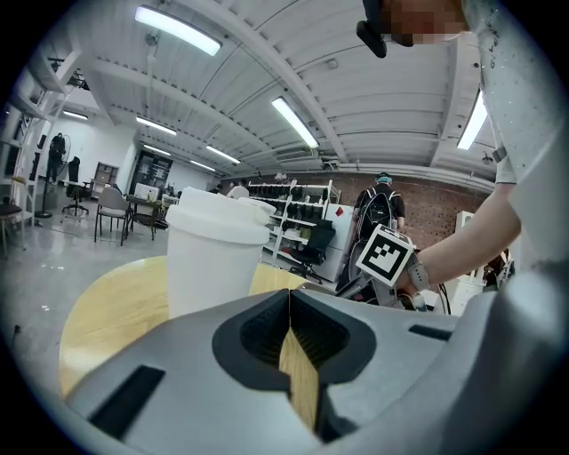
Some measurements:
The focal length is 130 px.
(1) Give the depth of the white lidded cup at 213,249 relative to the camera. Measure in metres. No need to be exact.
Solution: 0.08 metres
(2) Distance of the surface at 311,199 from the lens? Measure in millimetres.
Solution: 3246 millimetres
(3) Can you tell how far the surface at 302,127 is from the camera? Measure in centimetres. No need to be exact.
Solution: 194 centimetres
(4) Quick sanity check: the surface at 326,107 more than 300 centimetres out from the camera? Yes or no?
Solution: No
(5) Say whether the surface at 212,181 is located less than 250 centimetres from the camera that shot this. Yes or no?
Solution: No
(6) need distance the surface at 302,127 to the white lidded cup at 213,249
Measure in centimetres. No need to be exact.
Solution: 250 centimetres
